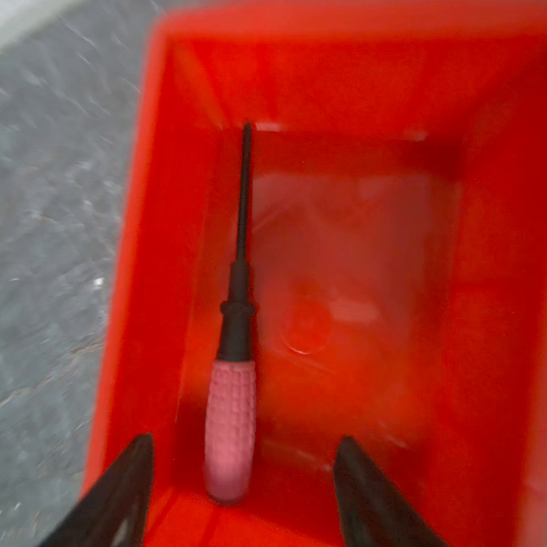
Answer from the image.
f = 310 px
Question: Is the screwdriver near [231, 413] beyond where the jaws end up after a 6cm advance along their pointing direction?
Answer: no

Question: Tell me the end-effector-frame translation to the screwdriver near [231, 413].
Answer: 0.6cm to the left, 2.0cm down, 2.9cm forward

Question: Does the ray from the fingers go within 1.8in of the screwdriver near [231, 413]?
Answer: yes

